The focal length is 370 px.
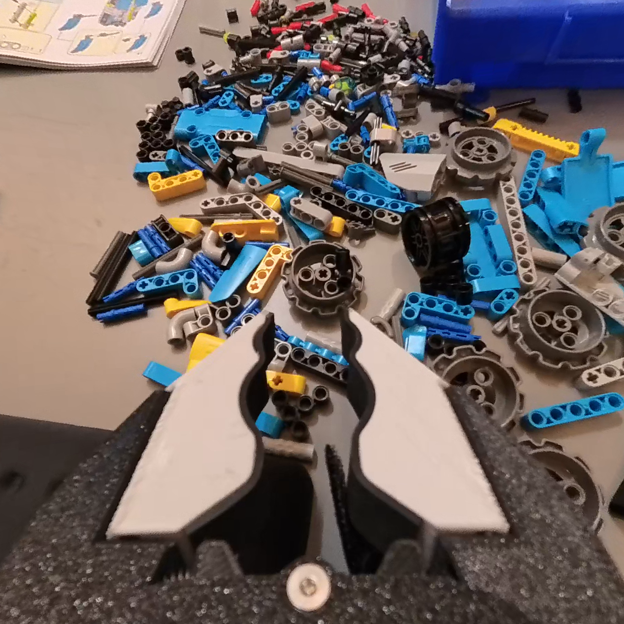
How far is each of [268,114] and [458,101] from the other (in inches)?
4.67

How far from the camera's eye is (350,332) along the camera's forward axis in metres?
0.125

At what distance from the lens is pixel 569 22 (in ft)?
0.674

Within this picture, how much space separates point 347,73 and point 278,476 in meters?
0.259

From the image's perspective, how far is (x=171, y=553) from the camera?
0.185ft

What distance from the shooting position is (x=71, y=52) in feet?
1.018

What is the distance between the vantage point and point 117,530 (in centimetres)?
5.9

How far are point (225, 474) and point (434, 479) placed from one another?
0.041m

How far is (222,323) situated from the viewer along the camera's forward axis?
0.183 m

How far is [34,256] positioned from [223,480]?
216 mm

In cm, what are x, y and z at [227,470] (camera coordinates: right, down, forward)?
(-1.7, 3.2, 7.0)

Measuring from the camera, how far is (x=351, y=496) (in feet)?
0.237

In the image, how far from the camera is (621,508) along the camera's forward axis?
0.127 metres

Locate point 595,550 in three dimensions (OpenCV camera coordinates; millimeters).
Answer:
(45, 39, 55)

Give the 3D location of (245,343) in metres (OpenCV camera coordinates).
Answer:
(-0.020, 0.011, 0.111)

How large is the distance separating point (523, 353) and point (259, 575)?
140 mm

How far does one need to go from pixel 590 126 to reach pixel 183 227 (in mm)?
247

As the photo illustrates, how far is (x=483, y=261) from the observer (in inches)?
7.48
